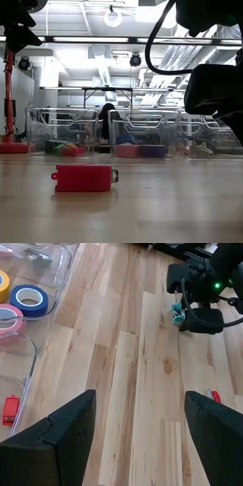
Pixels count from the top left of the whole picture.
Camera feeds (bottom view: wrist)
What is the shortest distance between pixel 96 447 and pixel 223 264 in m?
0.360

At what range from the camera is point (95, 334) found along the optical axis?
1.400 ft

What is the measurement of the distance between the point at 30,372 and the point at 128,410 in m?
0.171

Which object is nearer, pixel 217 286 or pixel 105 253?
pixel 217 286

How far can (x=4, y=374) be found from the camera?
1.094 ft

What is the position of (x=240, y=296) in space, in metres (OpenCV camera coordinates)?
(0.184, -0.106, 0.335)

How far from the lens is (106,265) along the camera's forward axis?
546 mm

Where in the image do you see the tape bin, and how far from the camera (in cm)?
[1, 316], 35.4 cm

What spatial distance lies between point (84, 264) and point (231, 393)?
1.461ft

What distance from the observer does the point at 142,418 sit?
372 millimetres

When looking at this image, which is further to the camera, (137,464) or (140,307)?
(140,307)

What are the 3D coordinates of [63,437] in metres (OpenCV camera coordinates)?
(-0.017, 0.021, 0.064)

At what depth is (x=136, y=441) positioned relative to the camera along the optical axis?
348 mm

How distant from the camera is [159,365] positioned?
44.1 centimetres

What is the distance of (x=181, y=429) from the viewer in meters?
0.385

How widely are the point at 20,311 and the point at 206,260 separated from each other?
0.341m

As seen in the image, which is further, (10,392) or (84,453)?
(10,392)

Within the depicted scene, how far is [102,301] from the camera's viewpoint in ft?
1.571
